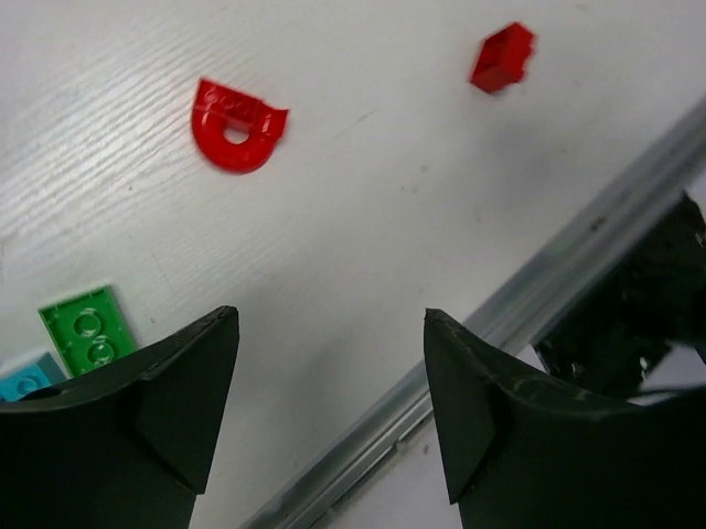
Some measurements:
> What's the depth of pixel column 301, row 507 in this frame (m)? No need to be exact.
Depth: 0.28 m.
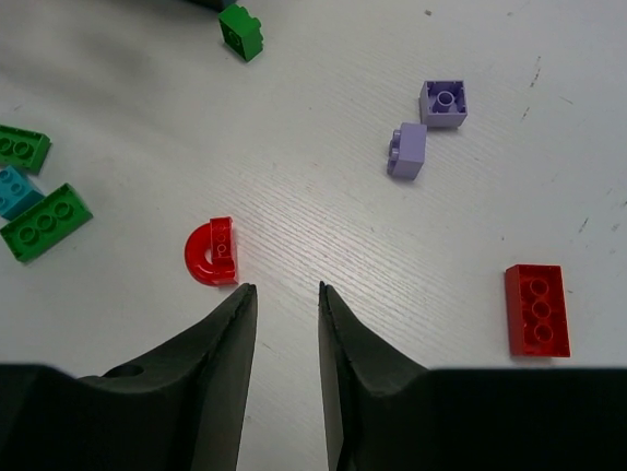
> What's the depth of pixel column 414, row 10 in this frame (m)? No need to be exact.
Depth: 0.40 m.
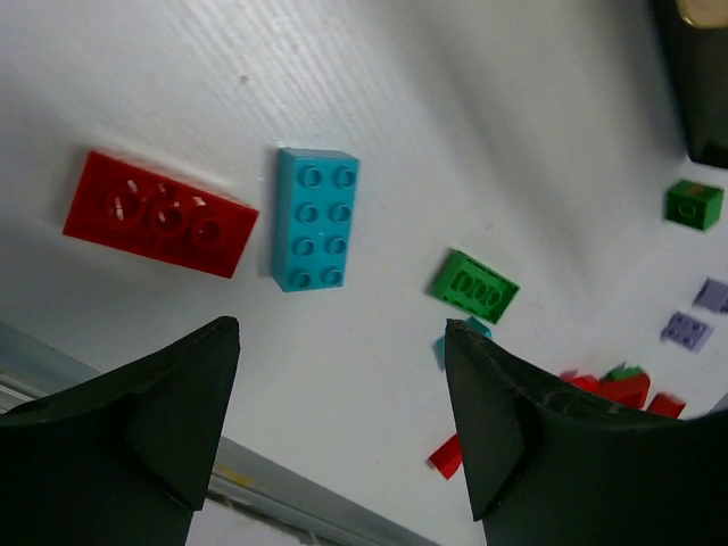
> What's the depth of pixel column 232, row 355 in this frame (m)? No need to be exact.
Depth: 0.14 m.
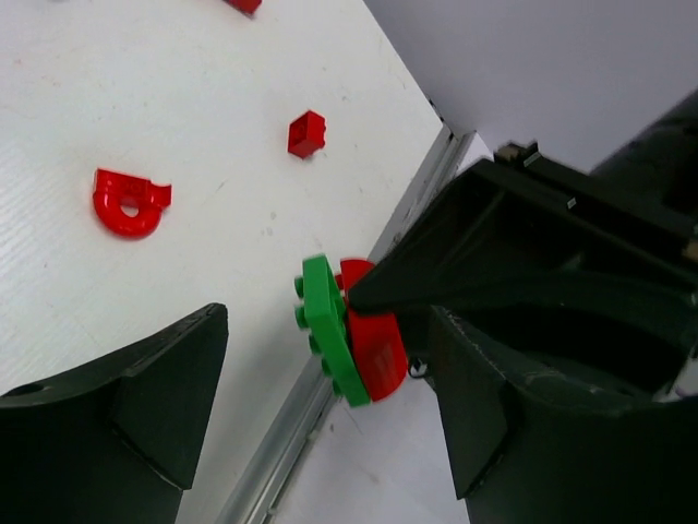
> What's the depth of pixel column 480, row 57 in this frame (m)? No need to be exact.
Depth: 0.58 m.
